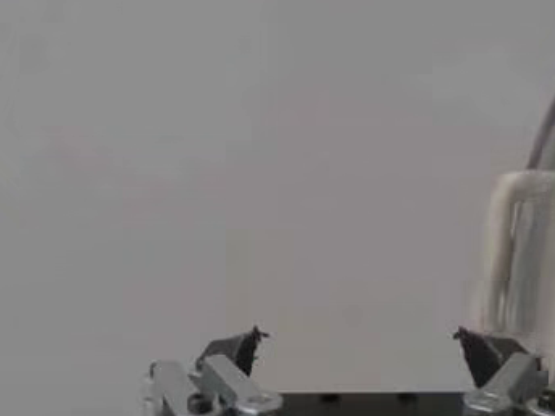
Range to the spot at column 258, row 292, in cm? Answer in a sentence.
From the viewpoint of this photo, the spot at column 258, row 292 is 56.5 centimeters away.
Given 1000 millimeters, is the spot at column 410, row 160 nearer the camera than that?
Yes
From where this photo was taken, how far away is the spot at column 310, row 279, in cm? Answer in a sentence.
From the lens, the spot at column 310, row 279 is about 56.2 centimeters away.
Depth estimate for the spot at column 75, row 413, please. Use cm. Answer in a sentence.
The spot at column 75, row 413 is at a depth of 57.7 centimeters.
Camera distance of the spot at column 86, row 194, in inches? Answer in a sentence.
Relative to the camera, the spot at column 86, row 194 sits at a depth of 22.7 inches.
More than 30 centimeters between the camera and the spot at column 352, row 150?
Yes
